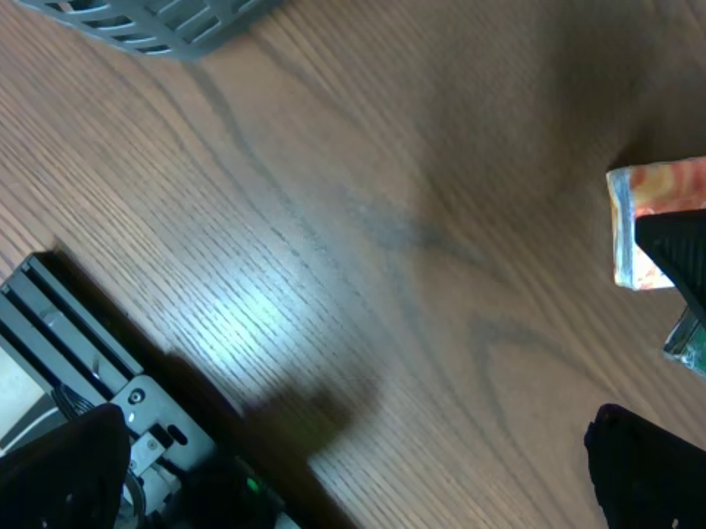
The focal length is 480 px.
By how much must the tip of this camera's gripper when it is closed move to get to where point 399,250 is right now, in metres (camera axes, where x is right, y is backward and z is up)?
(0.031, -0.221, 0.043)

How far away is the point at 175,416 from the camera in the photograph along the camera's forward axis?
0.300 meters

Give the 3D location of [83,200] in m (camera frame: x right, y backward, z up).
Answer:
(-0.185, -0.325, 0.044)

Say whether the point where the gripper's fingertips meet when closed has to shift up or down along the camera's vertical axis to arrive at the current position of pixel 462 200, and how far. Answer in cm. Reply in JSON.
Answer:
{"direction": "up", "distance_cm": 7.6}

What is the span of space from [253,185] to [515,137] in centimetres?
17.4

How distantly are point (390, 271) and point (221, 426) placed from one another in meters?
0.160

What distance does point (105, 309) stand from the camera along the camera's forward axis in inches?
12.96

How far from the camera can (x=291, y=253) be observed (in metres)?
0.320

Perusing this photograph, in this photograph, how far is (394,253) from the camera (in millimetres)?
316

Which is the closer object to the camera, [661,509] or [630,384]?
[661,509]

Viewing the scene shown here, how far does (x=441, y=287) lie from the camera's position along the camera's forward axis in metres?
0.316

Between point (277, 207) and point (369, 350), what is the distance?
4.48 inches

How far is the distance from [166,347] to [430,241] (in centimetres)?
19.4

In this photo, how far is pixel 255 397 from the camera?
0.328 m

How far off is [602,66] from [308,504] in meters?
0.351

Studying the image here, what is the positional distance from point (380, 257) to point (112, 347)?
18.5 cm

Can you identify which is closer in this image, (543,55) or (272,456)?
(543,55)

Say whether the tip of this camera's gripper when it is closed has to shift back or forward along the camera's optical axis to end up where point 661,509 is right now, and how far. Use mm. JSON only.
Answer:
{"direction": "back", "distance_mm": 19}

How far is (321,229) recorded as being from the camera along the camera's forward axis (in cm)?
31.8

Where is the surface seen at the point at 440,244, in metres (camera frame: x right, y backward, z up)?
(0.057, -0.314, 0.013)

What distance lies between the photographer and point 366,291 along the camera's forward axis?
319 mm

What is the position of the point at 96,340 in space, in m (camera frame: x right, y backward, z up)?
(-0.169, -0.313, -0.050)

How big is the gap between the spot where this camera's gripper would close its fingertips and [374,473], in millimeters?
257

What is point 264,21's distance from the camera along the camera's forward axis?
31.0cm

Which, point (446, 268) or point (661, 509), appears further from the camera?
point (446, 268)
